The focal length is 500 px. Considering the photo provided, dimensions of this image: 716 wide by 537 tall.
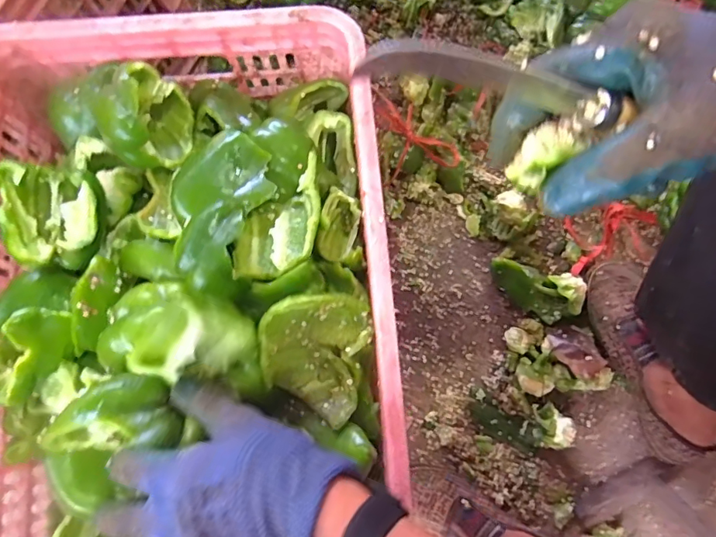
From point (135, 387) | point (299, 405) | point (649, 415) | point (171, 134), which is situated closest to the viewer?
point (135, 387)

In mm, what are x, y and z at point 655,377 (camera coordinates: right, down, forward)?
(344, 126, 566)

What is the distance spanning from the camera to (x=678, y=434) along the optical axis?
0.561m

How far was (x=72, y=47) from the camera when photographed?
470mm

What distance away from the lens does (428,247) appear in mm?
700

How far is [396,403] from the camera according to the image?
1.255 ft

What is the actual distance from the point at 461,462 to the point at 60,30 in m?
0.631

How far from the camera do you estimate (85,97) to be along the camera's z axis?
0.475 metres

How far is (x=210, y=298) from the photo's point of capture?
0.345 m

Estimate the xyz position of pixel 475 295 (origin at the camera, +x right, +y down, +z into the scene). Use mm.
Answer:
(162, 37, 683)

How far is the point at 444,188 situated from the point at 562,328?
24.8cm

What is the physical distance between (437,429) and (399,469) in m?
0.294

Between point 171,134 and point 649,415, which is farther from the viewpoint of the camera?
point 649,415

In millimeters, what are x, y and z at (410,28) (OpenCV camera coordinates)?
(82, -372, 773)

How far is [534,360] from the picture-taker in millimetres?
633

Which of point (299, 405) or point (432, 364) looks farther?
point (432, 364)

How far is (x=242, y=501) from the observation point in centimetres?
30.6

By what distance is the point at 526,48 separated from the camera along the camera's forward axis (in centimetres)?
69.3

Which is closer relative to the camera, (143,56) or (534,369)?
(143,56)

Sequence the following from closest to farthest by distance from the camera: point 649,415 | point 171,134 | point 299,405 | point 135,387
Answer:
point 135,387 < point 299,405 < point 171,134 < point 649,415

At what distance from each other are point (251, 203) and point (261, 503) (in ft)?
0.775

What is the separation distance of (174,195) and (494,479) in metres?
0.500

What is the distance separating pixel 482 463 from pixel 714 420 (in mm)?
264
